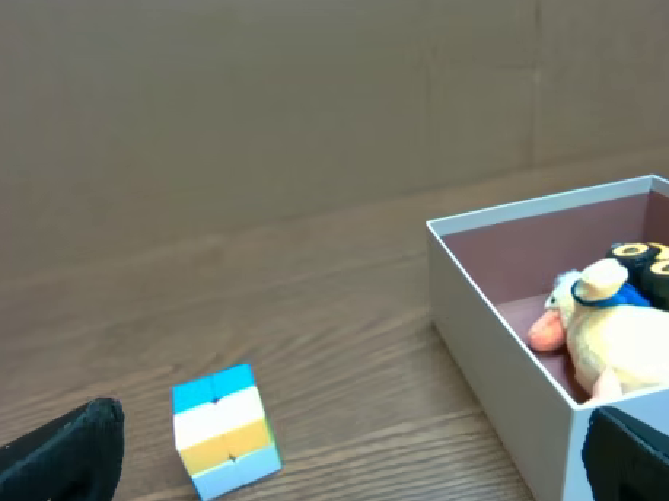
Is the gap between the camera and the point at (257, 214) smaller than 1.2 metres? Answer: Yes
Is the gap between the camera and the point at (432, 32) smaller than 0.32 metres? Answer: No
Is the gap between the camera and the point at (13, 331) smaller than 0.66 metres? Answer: Yes
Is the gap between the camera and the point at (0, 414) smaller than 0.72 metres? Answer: Yes
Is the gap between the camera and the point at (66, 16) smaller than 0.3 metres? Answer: No
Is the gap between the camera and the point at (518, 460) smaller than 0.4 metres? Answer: Yes
